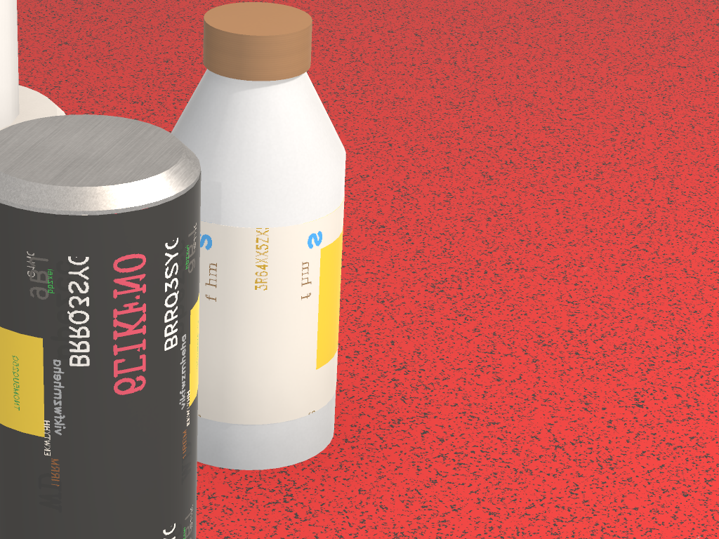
1. From the camera's point of view, is the bottle at (265, 241) or point (71, 173) farther away?
The bottle at (265, 241).
2. Is the distance from the camera to point (703, 402) smaller than the distance from the camera to point (139, 144)? True or false?
False.
3. How far from the camera would you say point (546, 467) is? Measure in cm. No need to be exact. Write numbers in words.
Sixty-five centimetres.
4. is point (400, 71) more distant from the lens than point (198, 531)
True or false?
True.
5. From the camera, how far is point (204, 132)? Measure in cm. No need to be exact. Write numbers in words.
Sixty-one centimetres.
6. What's the spatial distance between point (703, 402) and the bottle at (265, 241)? Measure in cm. No need to be exact. Write numbers in words.
Sixteen centimetres.
